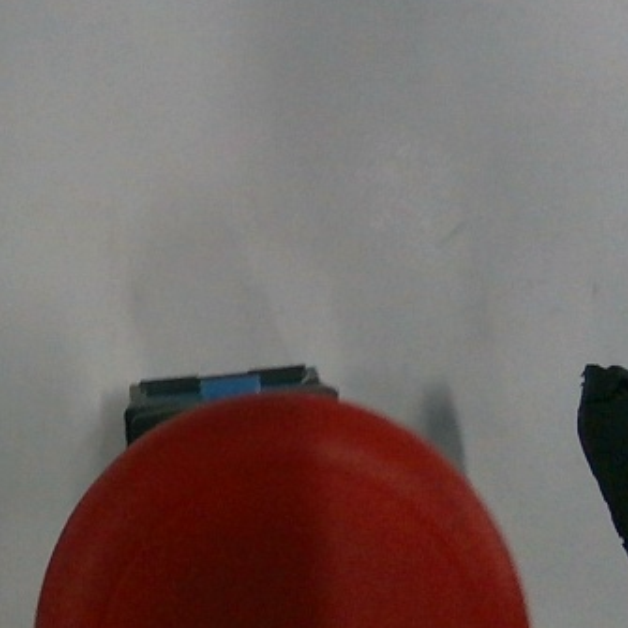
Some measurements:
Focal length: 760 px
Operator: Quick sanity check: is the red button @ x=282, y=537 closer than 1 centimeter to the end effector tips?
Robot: nope
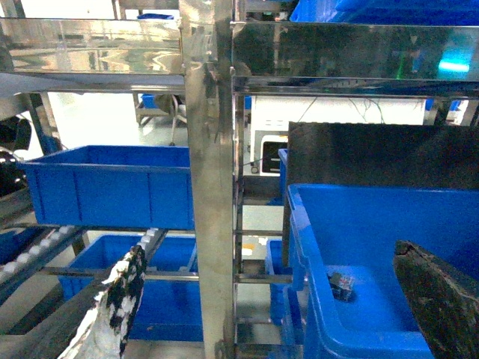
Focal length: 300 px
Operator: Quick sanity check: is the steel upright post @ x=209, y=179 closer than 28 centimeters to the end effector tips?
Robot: yep
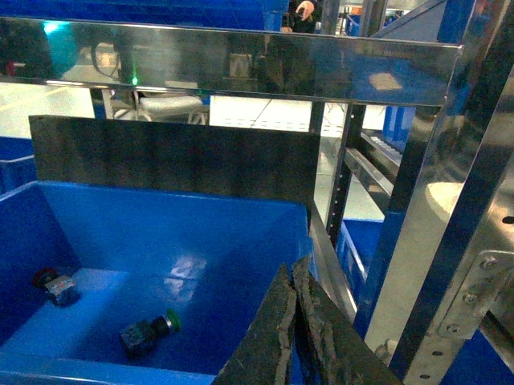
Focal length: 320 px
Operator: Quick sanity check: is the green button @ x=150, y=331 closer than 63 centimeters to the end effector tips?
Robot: yep
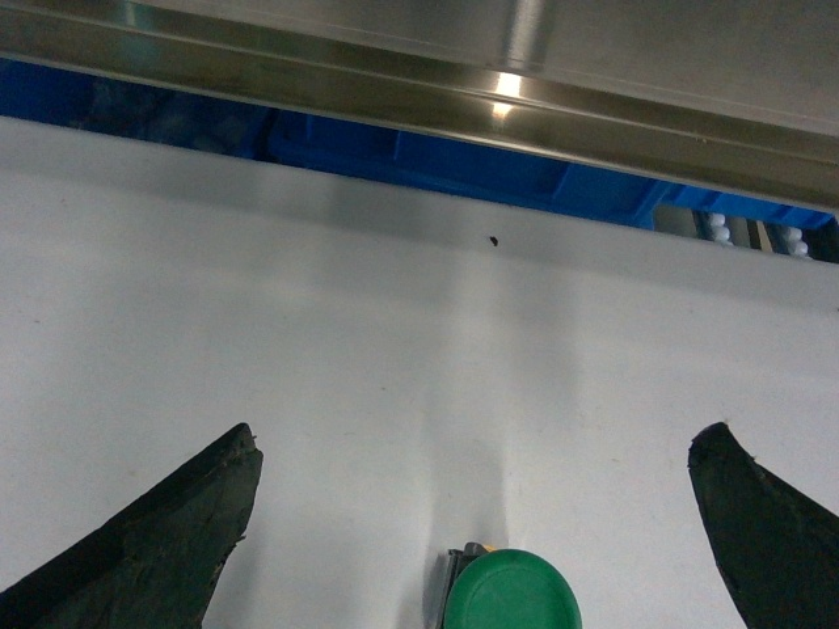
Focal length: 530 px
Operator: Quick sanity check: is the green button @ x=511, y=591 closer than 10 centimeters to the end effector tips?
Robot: yep
